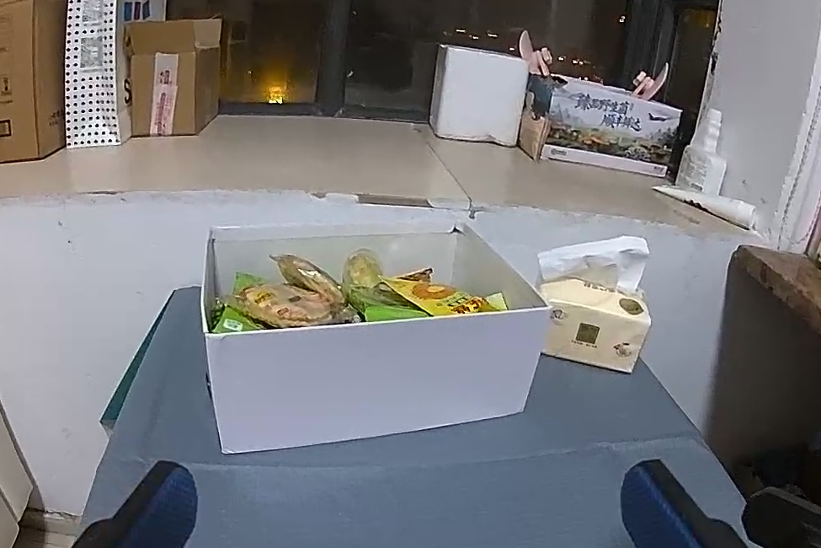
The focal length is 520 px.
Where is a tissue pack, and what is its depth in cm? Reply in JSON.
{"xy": [601, 325], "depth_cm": 55.0}
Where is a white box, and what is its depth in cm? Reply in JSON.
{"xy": [335, 383], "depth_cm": 39.9}
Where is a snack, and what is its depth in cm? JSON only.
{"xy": [297, 272], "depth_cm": 48.3}
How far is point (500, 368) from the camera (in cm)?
45.3
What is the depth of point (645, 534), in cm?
9.8
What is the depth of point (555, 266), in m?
0.56
